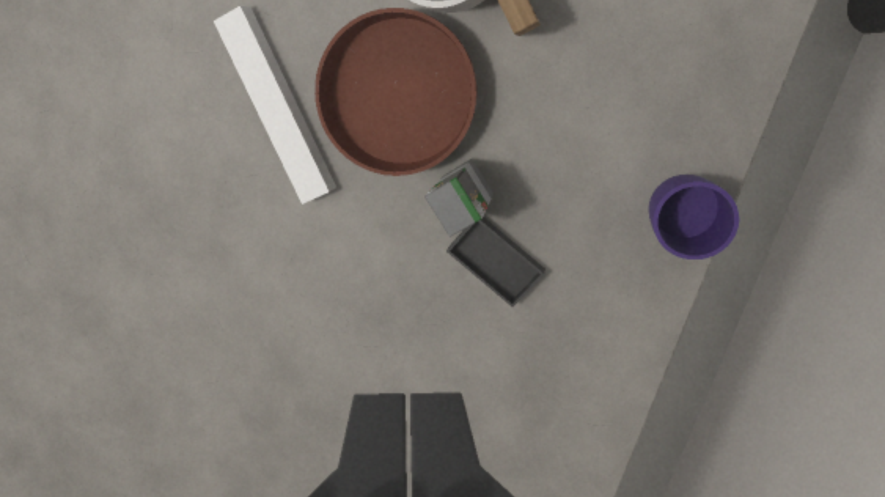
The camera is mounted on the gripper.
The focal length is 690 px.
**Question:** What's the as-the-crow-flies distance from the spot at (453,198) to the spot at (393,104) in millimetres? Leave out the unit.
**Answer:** 109

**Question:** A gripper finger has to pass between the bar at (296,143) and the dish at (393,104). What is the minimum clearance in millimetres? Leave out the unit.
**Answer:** 22

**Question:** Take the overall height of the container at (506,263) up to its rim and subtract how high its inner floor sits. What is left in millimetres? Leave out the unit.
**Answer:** 13

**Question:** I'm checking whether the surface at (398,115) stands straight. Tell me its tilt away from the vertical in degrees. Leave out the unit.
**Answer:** 90

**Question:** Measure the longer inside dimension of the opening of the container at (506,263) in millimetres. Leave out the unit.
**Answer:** 62

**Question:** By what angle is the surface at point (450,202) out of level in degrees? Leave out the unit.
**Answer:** 0

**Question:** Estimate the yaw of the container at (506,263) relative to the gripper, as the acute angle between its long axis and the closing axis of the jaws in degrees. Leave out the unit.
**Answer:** 40

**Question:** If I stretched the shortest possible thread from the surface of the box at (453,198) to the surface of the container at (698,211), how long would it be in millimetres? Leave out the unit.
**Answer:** 108

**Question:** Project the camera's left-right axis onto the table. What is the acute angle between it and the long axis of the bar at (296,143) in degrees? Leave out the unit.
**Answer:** 65

